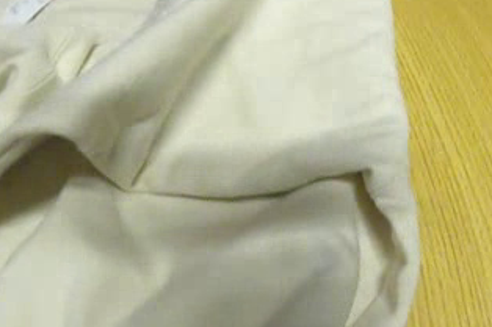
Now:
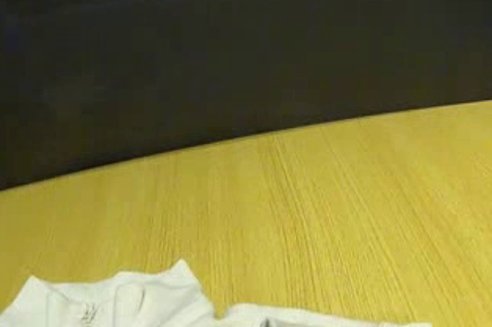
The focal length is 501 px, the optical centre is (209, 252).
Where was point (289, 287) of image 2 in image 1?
out of view
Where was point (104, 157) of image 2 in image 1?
out of view
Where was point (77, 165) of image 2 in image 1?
out of view
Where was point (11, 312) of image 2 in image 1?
out of view
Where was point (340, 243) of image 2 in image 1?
out of view
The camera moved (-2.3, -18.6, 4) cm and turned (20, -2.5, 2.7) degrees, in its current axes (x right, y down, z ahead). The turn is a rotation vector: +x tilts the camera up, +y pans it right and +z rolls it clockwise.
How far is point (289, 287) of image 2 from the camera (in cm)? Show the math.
Match in image 1: out of view, so can't triangulate
Depth ≈ 42.1 cm
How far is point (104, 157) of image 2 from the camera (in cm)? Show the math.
Match in image 1: out of view, so can't triangulate
Depth ≈ 63.9 cm
